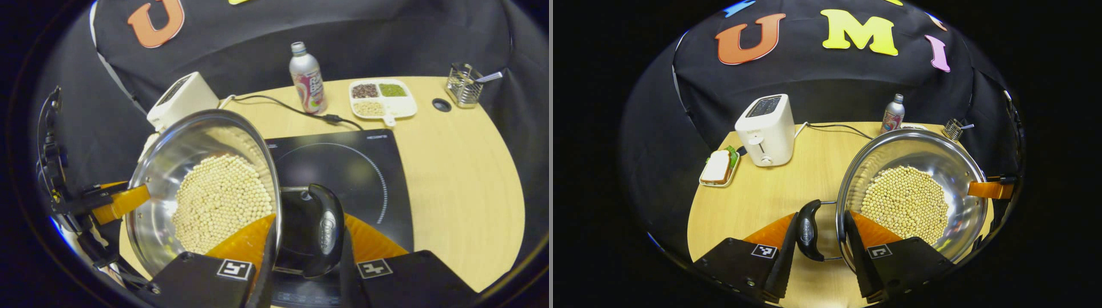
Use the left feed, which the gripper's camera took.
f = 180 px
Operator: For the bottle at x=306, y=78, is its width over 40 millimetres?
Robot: Yes.
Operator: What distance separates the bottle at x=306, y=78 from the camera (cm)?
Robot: ~35.8 centimetres.
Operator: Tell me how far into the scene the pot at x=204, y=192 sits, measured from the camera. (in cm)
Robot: ~21.5 centimetres.
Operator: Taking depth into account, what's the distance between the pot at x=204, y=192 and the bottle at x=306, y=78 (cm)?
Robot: ~30.5 centimetres.
